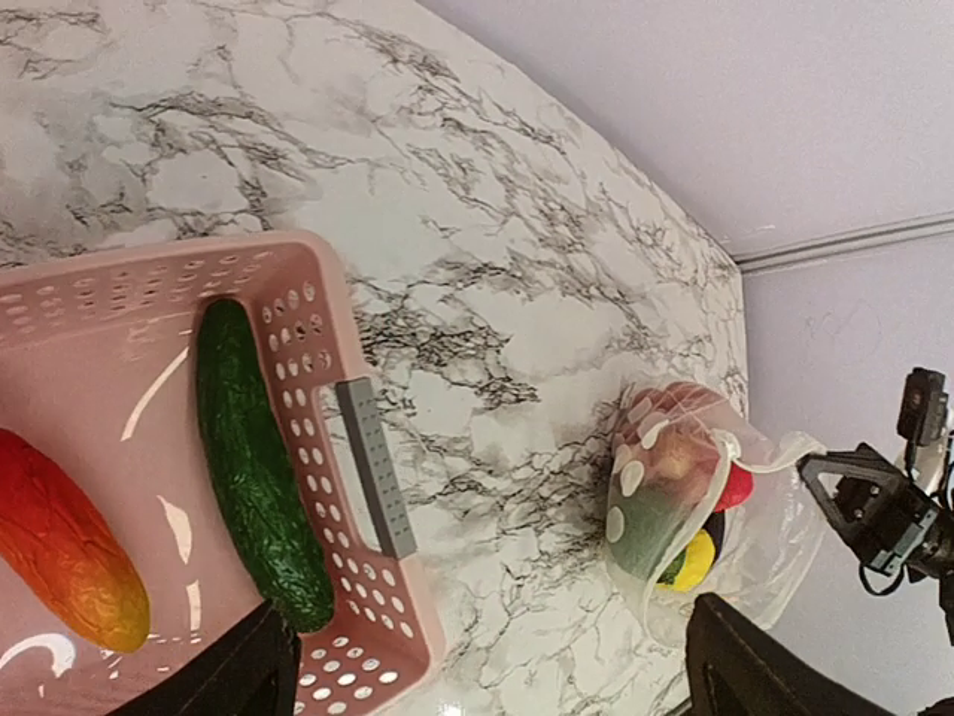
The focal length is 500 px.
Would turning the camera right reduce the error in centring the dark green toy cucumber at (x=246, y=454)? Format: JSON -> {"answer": "no"}
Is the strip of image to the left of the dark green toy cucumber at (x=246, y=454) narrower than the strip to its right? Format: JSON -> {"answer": "yes"}
